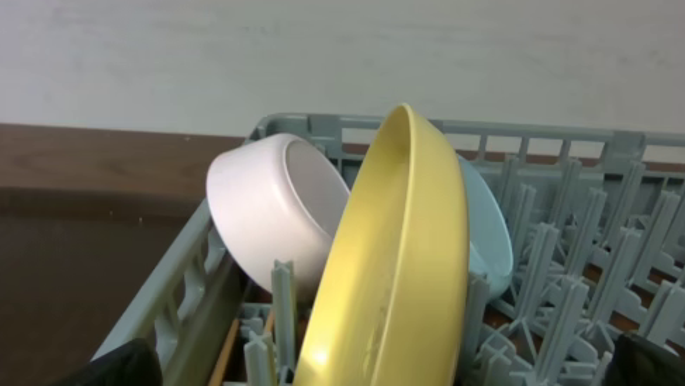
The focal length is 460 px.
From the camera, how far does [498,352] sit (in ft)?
0.63

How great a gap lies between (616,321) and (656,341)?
76 millimetres

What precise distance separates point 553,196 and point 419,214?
38.1 centimetres

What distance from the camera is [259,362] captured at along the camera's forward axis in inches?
8.07

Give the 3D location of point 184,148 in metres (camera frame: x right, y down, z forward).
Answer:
(-0.200, -0.056, 0.603)

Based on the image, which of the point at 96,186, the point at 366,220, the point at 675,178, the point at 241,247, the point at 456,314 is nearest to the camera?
the point at 456,314

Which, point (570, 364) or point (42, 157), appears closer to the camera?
point (570, 364)

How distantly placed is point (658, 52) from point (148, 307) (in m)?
0.61

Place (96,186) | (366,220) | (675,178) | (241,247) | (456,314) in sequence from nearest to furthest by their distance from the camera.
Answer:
(456,314)
(366,220)
(241,247)
(675,178)
(96,186)

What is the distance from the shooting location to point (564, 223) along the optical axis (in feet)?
1.33

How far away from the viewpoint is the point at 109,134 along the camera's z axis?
635 millimetres

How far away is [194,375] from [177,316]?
0.118 ft

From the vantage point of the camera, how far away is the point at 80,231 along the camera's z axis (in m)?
0.43

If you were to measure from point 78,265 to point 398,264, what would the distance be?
14.83 inches

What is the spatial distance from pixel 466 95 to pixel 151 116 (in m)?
0.42

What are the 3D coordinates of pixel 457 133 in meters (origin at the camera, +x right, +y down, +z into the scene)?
(0.106, -0.055, 0.415)

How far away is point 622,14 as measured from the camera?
20.33 inches

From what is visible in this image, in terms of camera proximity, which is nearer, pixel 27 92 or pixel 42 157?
pixel 42 157

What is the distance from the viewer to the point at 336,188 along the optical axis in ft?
1.11

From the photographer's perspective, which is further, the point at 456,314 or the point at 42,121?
the point at 42,121

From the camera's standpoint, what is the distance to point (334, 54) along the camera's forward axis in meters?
0.57

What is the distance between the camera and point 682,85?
54.1cm

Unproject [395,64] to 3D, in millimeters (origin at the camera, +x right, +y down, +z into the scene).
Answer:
(67, -159, 570)
